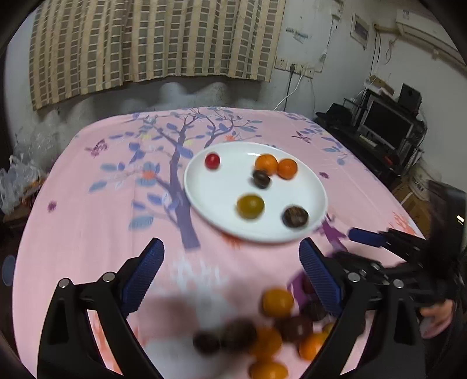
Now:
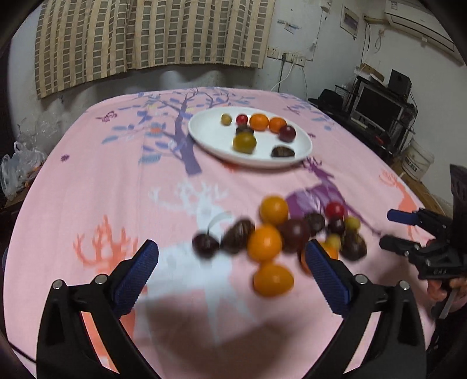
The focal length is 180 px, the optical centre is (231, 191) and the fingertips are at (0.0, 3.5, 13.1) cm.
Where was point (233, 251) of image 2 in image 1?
[234, 352]
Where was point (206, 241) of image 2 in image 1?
[207, 343]
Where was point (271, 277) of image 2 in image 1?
[268, 373]
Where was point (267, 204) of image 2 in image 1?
[270, 298]
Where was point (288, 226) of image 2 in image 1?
[291, 324]
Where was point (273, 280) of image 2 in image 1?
[269, 376]
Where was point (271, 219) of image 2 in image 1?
[274, 313]
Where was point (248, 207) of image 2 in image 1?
[251, 295]
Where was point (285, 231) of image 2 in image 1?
[287, 328]
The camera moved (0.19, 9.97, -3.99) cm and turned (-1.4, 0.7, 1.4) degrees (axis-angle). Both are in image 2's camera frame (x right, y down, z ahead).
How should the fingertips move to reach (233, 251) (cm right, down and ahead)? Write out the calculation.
Same point in image 1: (234, 352)
Lens distortion: too large to triangulate
Estimated depth ≈ 17.2 cm
Right of the camera ≈ 0.3 cm
Down from the camera ≈ 5.9 cm
From the fingertips = (right, down, depth) − fingertips = (0.3, 5.9, 17.2) − (0.0, 3.5, 13.1) = (0.3, 2.4, 4.1) cm
Between the fingers? no
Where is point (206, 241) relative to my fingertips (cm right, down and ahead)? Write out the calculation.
Same point in image 1: (207, 343)
Lens distortion: too large to triangulate
Estimated depth ≈ 16.8 cm
Right of the camera = (x − centre x) × depth ÷ focal length = (206 − 231) × 16.8 ÷ 180 = -2.3 cm
Down from the camera = (y − centre y) × depth ÷ focal length = (241 − 191) × 16.8 ÷ 180 = 4.7 cm
From the fingertips = (right, down, depth) − fingertips = (-2.3, 4.7, 16.8) − (0.0, 3.5, 13.1) = (-2.3, 1.2, 3.7) cm
Between the fingers? no
